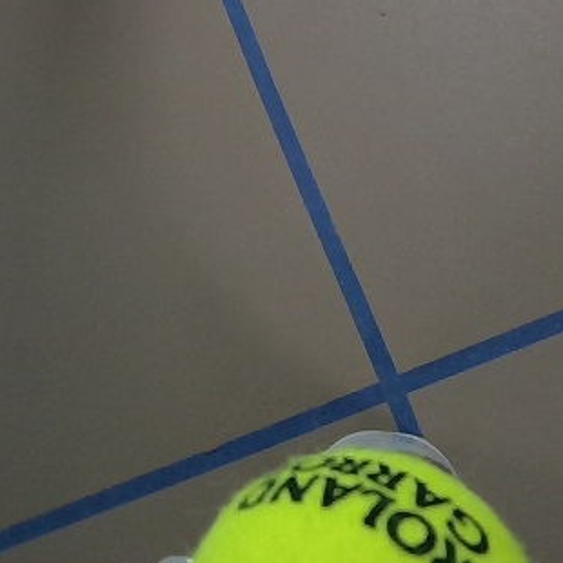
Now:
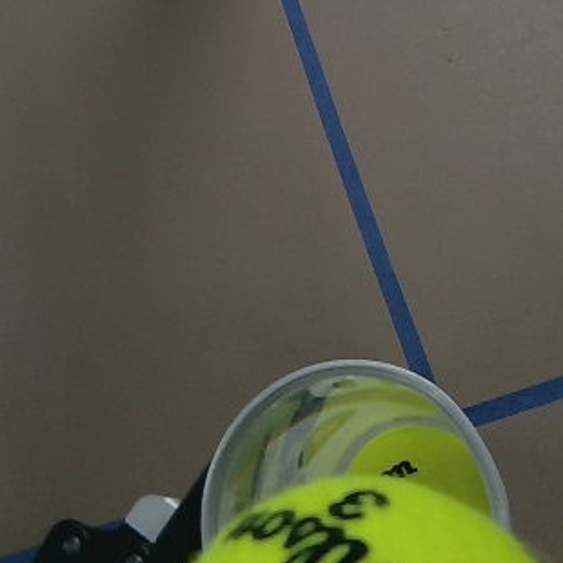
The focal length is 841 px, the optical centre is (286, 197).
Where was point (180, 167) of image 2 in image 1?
[108, 136]
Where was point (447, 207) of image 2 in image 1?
[388, 168]
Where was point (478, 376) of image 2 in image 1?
[426, 336]
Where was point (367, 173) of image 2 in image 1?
[305, 135]
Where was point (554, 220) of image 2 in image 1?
[495, 176]
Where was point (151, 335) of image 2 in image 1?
[91, 314]
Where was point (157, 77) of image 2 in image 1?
[74, 38]
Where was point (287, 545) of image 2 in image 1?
moved
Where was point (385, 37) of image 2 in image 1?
out of view
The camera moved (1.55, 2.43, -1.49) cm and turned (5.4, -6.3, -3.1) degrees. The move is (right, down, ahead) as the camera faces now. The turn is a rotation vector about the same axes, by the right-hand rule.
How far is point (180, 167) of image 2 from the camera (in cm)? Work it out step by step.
Same point in image 1: (108, 136)
Lens distortion: small
With the camera's turn undone = (108, 136) rotated by (-5.4, 6.3, 3.1) degrees = (205, 209)
Parallax in y = 209 - 167 = 42 px
Pixels from centre = 209 - 197 = 12 px
Depth = (focal length * move down - pixels from centre * move ahead) / parallax = (841 * 2.43 - 12 * (-1.49)) / 42 = (2043.63 - (-17.88)) / 42 = 2061.51 / 42 = 49.1 cm
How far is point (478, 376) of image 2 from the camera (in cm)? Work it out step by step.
Same point in image 1: (426, 336)
Lens distortion: small
With the camera's turn undone = (426, 336) rotated by (-5.4, 6.3, 3.1) degrees = (517, 434)
Parallax in y = 434 - 376 = 58 px
Pixels from centre = 434 - 197 = 237 px
Depth = (focal length * move down - pixels from centre * move ahead) / parallax = (841 * 2.43 - 237 * (-1.49)) / 58 = (2043.63 - (-353.13)) / 58 = 2396.76 / 58 = 41.3 cm
